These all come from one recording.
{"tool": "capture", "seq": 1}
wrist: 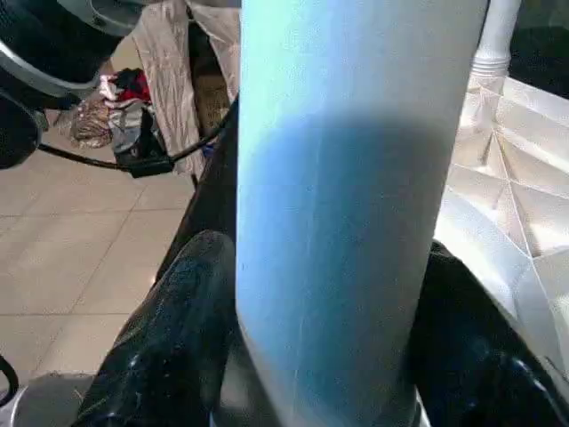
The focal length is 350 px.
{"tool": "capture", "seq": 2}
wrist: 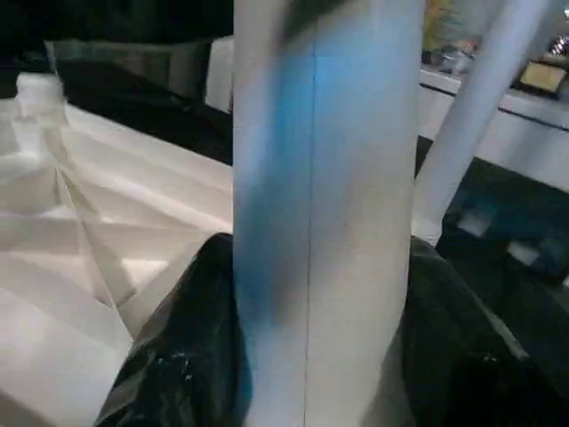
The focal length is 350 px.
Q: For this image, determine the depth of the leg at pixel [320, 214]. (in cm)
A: 6.8 centimeters.
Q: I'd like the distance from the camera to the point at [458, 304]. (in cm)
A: 7.0 centimeters or so.
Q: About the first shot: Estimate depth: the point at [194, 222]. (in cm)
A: It's 31.8 centimeters away.
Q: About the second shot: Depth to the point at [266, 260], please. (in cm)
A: Close to 7.2 centimeters.
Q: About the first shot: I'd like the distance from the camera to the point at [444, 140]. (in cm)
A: Roughly 6.2 centimeters from the viewpoint.
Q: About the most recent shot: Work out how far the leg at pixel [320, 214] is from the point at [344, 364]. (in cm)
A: Roughly 3.2 centimeters in a straight line.
